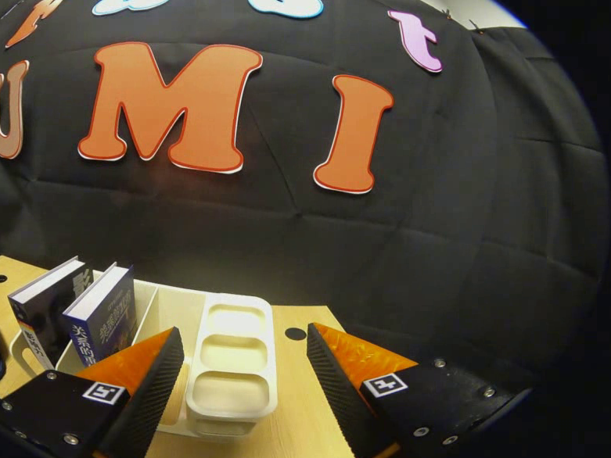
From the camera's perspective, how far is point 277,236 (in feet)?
1.903

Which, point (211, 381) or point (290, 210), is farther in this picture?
point (290, 210)

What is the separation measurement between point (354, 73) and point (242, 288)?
676 mm

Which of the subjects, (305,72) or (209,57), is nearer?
(209,57)

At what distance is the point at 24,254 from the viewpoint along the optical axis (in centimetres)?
37.2

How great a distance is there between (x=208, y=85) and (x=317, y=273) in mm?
569

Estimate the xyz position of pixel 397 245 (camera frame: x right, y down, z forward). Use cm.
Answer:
(27.5, 5.7, 71.3)

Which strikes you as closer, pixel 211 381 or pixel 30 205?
pixel 211 381

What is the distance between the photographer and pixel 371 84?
507 mm

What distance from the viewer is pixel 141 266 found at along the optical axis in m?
0.518

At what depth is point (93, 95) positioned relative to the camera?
31.0cm

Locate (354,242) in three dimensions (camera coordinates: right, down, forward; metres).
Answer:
(0.129, 0.041, 0.656)

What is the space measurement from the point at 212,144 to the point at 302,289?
1.564 ft

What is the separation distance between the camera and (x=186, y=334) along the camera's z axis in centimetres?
37.3

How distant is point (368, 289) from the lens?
74.8cm

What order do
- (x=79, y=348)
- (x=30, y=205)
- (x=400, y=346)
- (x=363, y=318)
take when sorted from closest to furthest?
1. (x=79, y=348)
2. (x=30, y=205)
3. (x=363, y=318)
4. (x=400, y=346)

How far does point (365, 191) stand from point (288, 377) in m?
0.498

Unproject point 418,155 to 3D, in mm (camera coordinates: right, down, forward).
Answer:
(330, -219, 626)

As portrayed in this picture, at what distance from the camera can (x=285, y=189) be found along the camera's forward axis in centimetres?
53.6

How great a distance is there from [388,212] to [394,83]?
0.391 meters

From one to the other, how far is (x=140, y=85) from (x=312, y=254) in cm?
59.2

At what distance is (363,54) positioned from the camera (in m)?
0.478

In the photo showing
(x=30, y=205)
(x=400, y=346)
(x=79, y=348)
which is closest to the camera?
(x=79, y=348)
